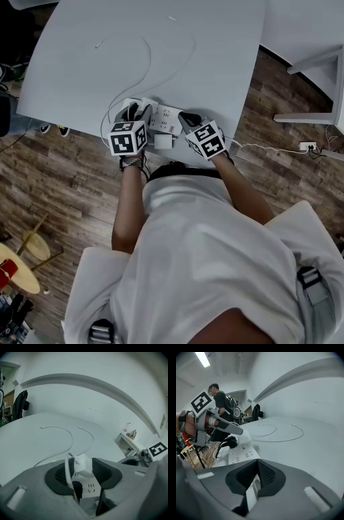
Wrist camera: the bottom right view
Looking at this photo, what's the depth of the charger at [243, 438]? Use cm. Answer in JSON.
Answer:
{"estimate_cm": 18}
Give the depth of point [252, 397] relative to the camera. Use cm. Answer in JSON.
Answer:
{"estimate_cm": 213}
How much further away from here is point [290, 393] than point [219, 422]? Use cm. Answer in JSON.
Answer:
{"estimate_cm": 57}
